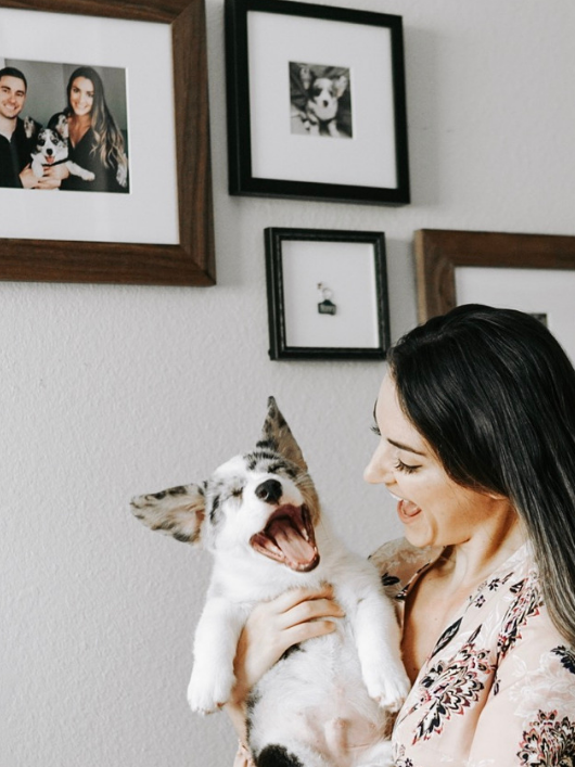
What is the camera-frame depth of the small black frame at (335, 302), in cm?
195.8
